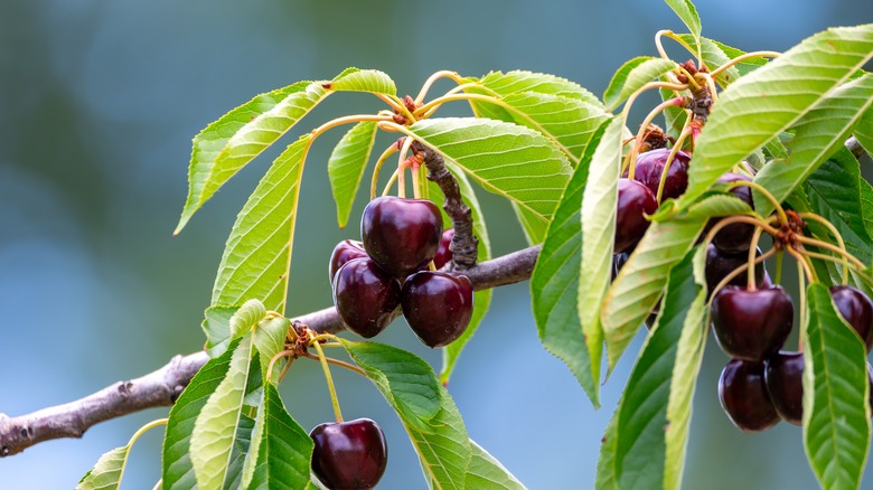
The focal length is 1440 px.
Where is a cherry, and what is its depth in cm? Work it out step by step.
Position in the image: (401, 233)
Opposite edges: (360, 222), (439, 244)
Apparent size = √((439 - 360)² + (244 - 222)²) = 82 px
Real size ≈ 2.6 cm
Depth = focal length · real size / apparent size = 1440 · 2.6 / 82 = 45.7 cm
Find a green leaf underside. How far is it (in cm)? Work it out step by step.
Position in the image: (564, 282)
Opposite edges: (591, 401), (602, 125)
Apparent size = √((602 - 591)² + (401 - 125)²) = 276 px
Real size ≈ 7.8 cm
Depth = focal length · real size / apparent size = 1440 · 7.8 / 276 = 40.7 cm
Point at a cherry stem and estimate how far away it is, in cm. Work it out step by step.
Position in the image: (328, 378)
Opposite edges: (316, 337), (340, 423)
Apparent size = √((340 - 316)² + (423 - 337)²) = 89 px
Real size ≈ 2.9 cm
Depth = focal length · real size / apparent size = 1440 · 2.9 / 89 = 46.9 cm
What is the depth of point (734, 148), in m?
0.40
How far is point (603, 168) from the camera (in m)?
0.40
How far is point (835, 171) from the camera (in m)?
0.47
